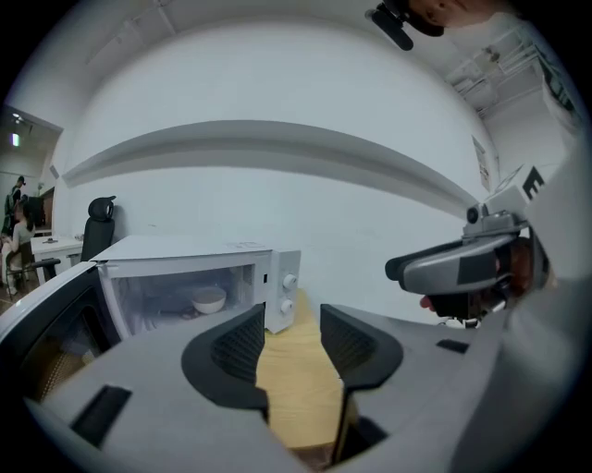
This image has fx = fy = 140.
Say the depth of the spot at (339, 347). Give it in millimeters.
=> around 70mm
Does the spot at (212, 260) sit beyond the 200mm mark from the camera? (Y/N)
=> Y
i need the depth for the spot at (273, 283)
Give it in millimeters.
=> around 343mm
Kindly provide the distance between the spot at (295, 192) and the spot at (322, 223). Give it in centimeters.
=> around 20.7cm
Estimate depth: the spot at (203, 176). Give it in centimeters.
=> around 63.6cm
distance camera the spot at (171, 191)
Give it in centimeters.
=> around 62.1cm
